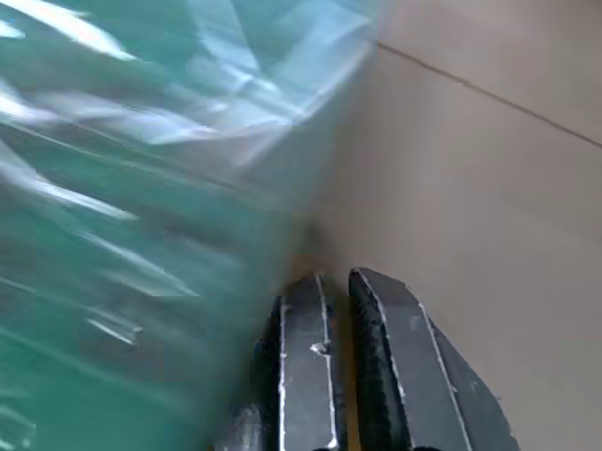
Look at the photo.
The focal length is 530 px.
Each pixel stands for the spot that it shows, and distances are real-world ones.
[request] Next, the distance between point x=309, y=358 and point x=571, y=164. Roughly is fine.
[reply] Looks like 4 in.
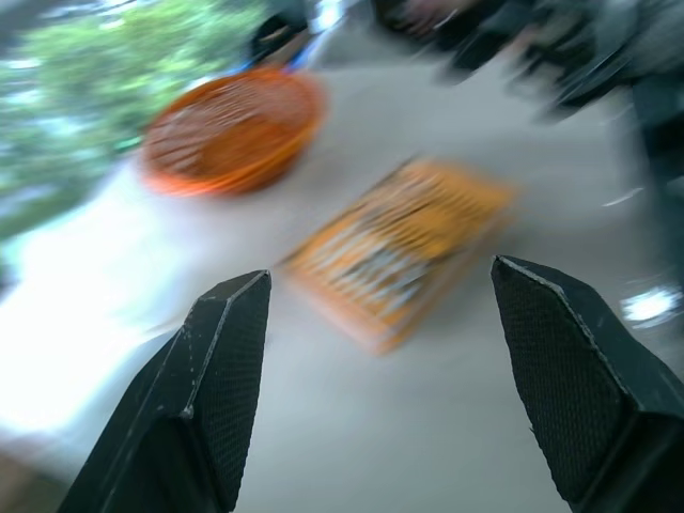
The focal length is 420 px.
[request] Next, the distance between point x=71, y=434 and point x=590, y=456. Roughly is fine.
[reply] Looks like 17 in.
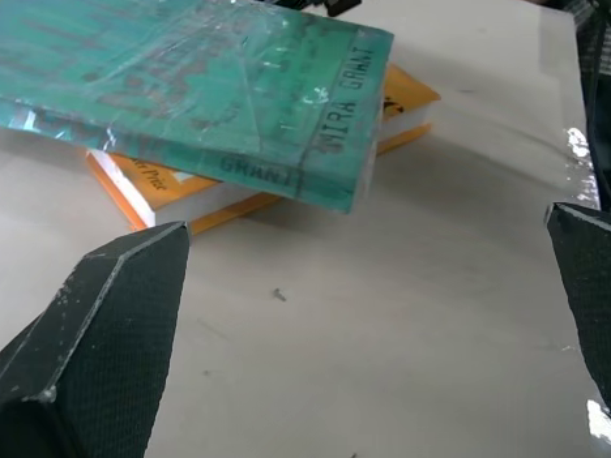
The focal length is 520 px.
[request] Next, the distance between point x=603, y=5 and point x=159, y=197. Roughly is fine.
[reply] Looks like 11 in.
